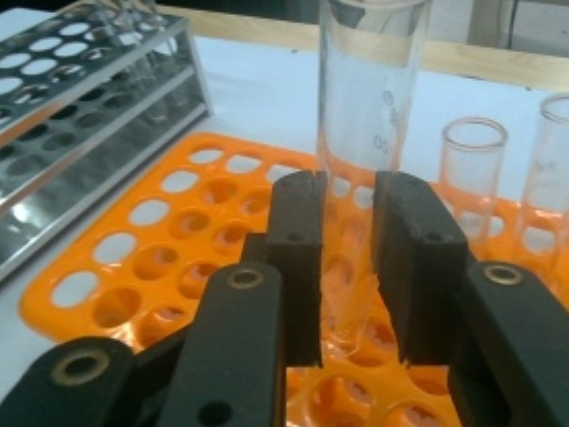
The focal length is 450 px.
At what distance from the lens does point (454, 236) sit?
3.02 inches

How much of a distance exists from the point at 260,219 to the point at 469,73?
0.292 m

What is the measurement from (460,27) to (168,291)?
2.149 m

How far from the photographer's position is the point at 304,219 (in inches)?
3.33

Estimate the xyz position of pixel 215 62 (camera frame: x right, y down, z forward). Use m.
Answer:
(-0.061, -0.136, 0.408)

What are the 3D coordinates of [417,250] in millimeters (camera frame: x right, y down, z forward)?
(23, 6, 76)

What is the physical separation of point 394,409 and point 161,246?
110 millimetres

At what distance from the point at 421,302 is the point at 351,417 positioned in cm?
6.6

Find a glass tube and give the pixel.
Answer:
(367, 122)

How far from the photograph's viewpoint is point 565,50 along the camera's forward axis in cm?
138.5

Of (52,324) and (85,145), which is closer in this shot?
(52,324)

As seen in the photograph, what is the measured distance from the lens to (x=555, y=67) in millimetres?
377

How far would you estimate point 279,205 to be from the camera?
3.54 inches

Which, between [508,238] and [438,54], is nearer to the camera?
[508,238]

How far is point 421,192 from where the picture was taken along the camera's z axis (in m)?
0.100

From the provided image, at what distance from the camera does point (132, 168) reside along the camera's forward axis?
29.6 cm

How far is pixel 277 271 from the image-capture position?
0.250 feet

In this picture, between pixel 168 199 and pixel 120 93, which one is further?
pixel 120 93
